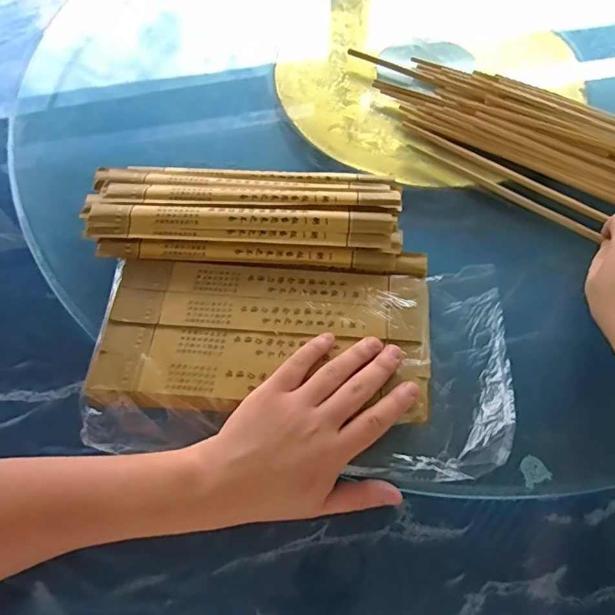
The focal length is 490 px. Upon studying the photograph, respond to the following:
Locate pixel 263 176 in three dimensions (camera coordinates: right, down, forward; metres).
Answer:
(-0.043, -0.127, 0.474)

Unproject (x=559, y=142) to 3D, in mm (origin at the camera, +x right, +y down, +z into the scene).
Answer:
(260, -170, 506)

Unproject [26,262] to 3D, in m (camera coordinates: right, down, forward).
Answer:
(-0.289, -0.046, 0.506)

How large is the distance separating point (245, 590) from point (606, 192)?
19.21 inches

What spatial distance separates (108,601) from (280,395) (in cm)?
19.9

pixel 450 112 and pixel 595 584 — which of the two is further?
pixel 450 112

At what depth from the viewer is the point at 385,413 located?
1.183 ft

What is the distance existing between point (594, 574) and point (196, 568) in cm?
30.2

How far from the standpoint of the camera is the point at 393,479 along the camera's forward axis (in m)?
0.362

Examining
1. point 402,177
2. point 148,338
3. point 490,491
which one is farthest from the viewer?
point 402,177

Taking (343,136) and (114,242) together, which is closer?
(114,242)

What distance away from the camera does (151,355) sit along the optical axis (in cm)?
39.7

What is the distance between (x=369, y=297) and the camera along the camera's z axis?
421 millimetres

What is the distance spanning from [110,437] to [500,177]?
1.472 feet

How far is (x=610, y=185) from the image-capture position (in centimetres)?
48.9

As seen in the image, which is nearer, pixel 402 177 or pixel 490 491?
pixel 490 491

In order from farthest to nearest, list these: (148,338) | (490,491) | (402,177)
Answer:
(402,177)
(148,338)
(490,491)

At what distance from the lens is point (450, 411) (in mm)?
385

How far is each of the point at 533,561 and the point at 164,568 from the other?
283 millimetres

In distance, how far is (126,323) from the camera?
1.343 feet

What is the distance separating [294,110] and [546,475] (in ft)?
1.478

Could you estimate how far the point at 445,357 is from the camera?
41.0 centimetres

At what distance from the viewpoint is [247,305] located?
418mm
